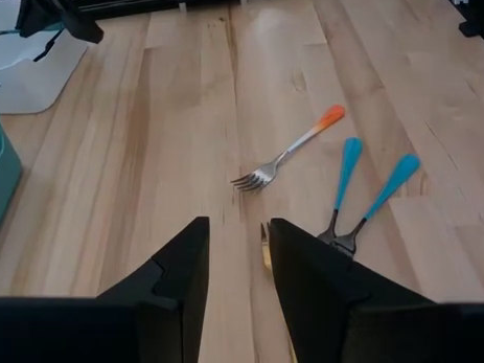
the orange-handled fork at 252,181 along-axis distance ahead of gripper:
9.3 inches
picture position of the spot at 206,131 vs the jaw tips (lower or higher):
Higher
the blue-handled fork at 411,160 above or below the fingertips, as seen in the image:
Above
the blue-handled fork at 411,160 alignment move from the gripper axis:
Right by 7.5 inches, down by 1.8 inches
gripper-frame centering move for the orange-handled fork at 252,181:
Right by 1.1 inches, down by 2.7 inches
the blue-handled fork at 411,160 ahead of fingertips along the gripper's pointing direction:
9.3 inches
